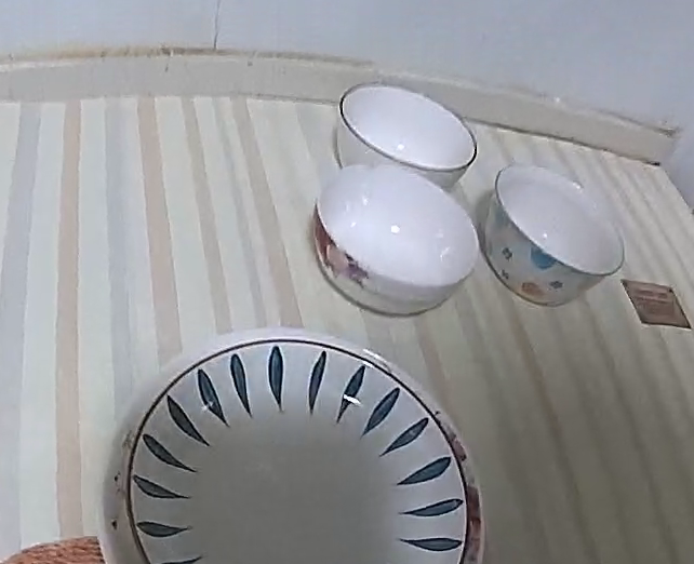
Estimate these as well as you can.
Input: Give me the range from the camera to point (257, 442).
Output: 37.1 centimetres
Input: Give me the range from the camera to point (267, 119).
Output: 59.1 centimetres
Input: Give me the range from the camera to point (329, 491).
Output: 37.0 centimetres
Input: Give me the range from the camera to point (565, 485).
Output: 44.7 centimetres
